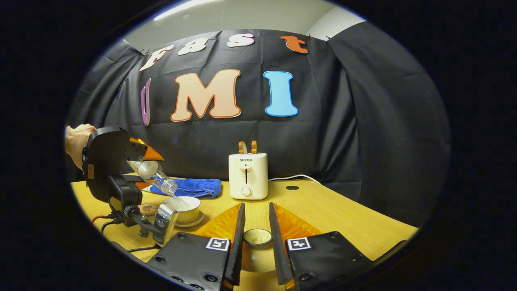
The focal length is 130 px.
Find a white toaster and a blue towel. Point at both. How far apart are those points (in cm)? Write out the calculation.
White toaster: at (246, 165), depth ≈ 37.8 cm
Blue towel: at (200, 188), depth ≈ 41.1 cm
Difference across the image ≈ 20.8 cm
Depth difference = 41.1 - 37.8 = 3.3 cm
Straight-line distance = √(difference across the image² + depth difference²) = √(20.8² + 3.3²) = 21.1 cm
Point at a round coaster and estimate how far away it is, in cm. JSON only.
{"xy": [180, 224], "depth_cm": 18.3}
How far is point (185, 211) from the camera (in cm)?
18.7
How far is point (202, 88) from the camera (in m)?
0.545
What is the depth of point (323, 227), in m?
0.199
